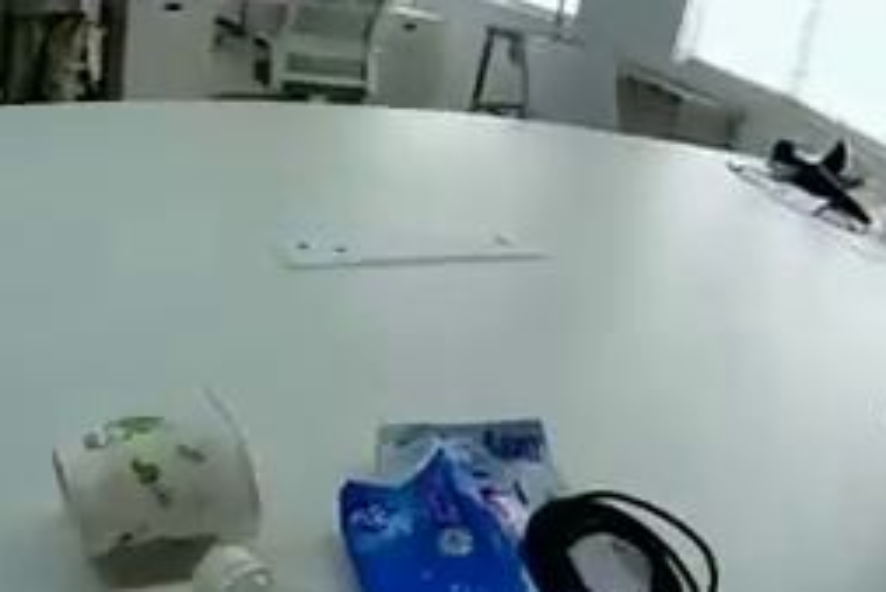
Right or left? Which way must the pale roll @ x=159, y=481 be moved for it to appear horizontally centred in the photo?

right

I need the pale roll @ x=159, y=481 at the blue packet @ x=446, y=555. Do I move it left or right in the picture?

right

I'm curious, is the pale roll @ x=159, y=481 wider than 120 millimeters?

nope

